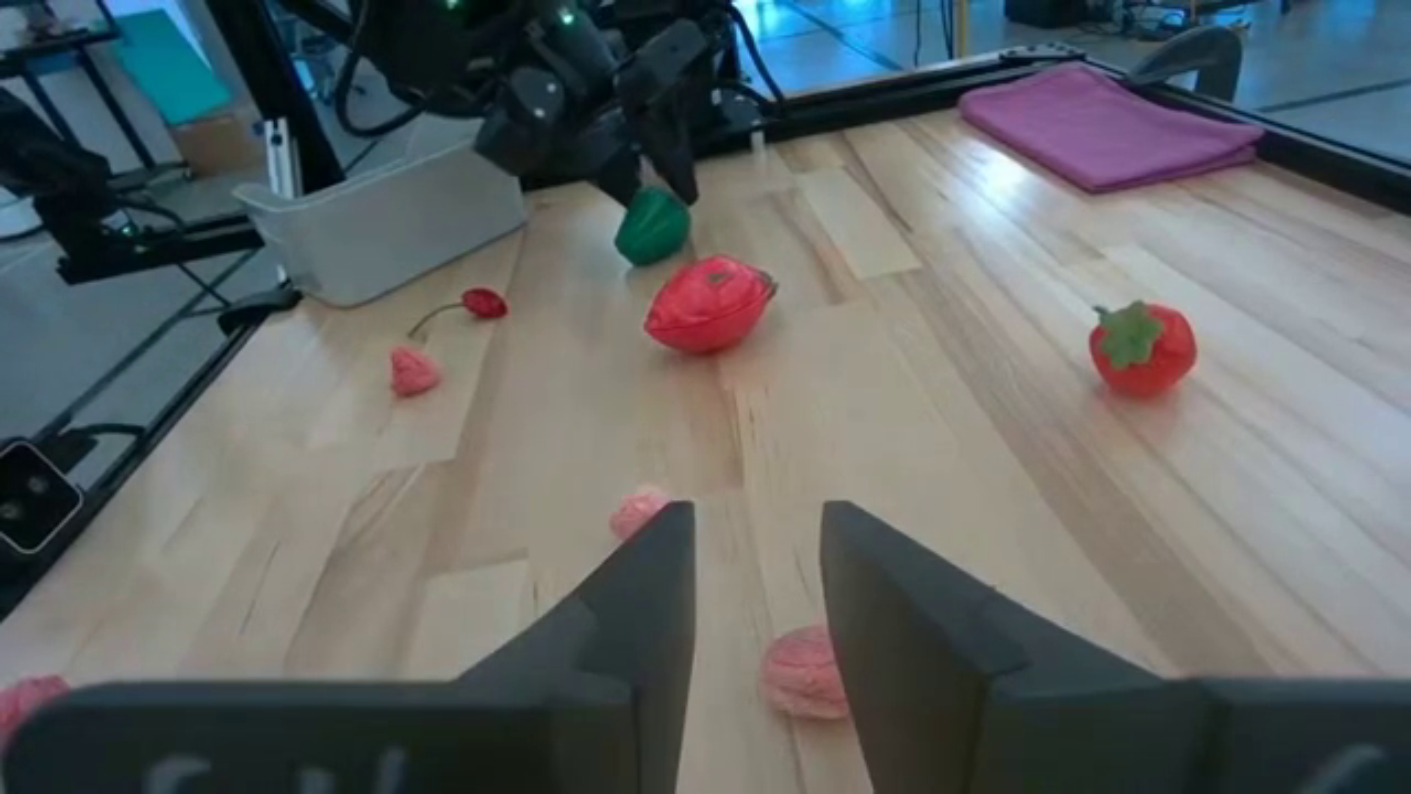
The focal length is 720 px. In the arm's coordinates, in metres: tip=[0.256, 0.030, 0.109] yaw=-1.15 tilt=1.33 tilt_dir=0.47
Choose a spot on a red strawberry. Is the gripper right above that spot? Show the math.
Red strawberry: at (1138, 340)
Going straight down, the gripper lands: below the picture
Error right in the picture ~ 0.151 m
Error up in the picture ~ 0.173 m
Picture right, in the arm's axes = (cos(yaw), sin(yaw)) = (cos(-1.15), sin(-1.15)) = (0.408, -0.913)
Picture up, in the arm's axes = (-sin(yaw), cos(yaw)) = (0.913, 0.408)
Move = error right * picture right + error up * picture up = 0.151 * (0.408, -0.913) + 0.173 * (0.913, 0.408) = (0.220, -0.067) m
Goal = tip + move = (0.256, 0.030) + (0.220, -0.067) = (0.476, -0.037) m
Length of the move = sqrt(0.220**2 + (-0.067)**2) = 0.230 m
Lined up (within 0.02 m)? 0.230 >= 0.02, so no
